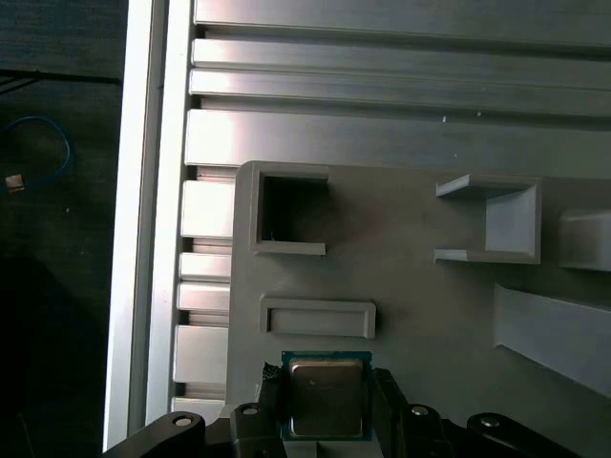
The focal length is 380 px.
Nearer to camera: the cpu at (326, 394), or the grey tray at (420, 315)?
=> the cpu
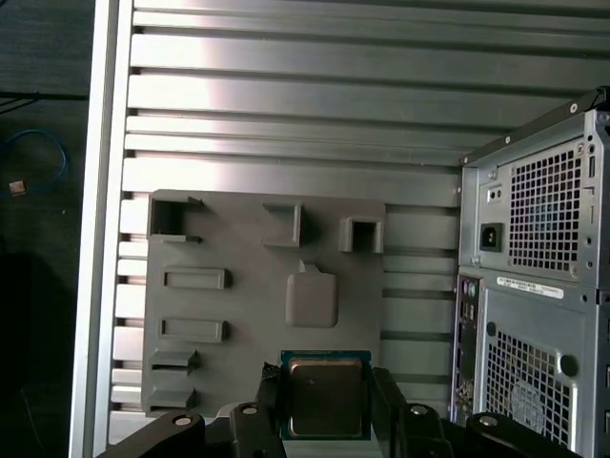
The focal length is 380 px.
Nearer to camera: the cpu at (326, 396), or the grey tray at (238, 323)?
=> the cpu
